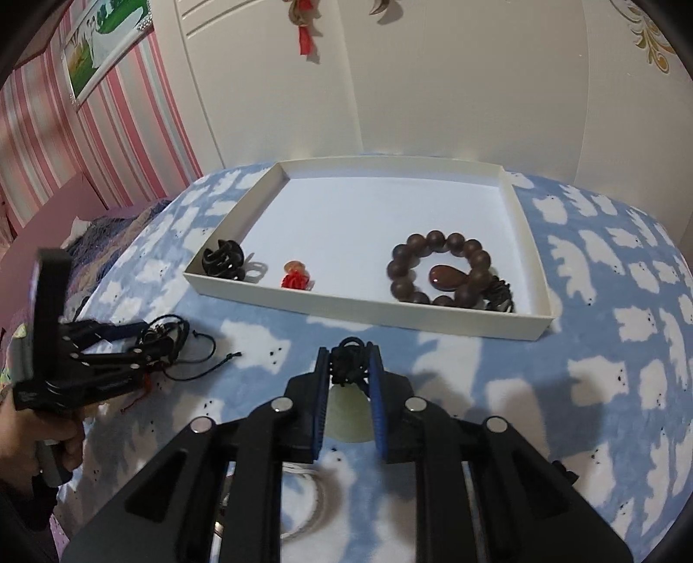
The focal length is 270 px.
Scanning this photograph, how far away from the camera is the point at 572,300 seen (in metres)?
0.183

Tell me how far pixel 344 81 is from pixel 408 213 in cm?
25.4

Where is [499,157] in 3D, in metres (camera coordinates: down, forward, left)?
(-0.207, 0.357, -0.254)

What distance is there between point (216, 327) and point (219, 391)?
65 mm

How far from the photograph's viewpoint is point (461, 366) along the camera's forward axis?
17.0 cm

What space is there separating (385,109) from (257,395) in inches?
16.47

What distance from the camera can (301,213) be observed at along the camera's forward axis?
32.5 cm

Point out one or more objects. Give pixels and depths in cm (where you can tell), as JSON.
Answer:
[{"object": "black cord bracelet", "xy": [183, 331]}, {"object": "blue bear-print blanket", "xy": [585, 347]}, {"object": "pale stone", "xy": [349, 416], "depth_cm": 11.4}, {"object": "black knotted cord", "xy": [352, 362]}]

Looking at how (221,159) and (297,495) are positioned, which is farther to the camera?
(221,159)

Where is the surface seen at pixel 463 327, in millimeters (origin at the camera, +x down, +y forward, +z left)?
(33, 177, -84)

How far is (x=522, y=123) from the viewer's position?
29.8cm

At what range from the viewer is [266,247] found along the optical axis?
0.291 meters

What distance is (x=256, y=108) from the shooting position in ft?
1.310

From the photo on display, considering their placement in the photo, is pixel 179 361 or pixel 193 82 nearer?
pixel 179 361

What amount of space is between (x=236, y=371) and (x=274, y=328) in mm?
49

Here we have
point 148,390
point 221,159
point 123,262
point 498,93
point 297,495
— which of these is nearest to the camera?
point 297,495

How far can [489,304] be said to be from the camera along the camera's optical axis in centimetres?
18.3

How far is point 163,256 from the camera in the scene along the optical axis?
1.058 feet
